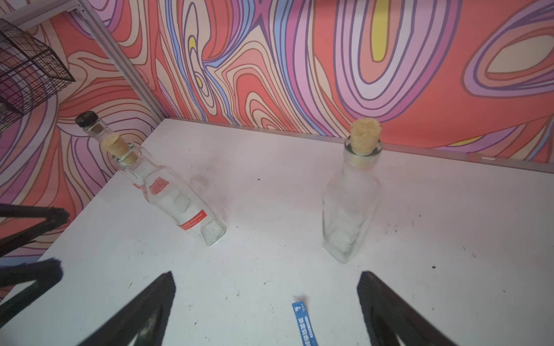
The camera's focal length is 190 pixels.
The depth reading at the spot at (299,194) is 456 mm.
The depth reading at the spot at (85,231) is 539 mm.
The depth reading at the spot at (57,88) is 509 mm.
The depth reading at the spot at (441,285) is 307 mm.
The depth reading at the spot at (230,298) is 365 mm.
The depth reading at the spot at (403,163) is 439 mm.
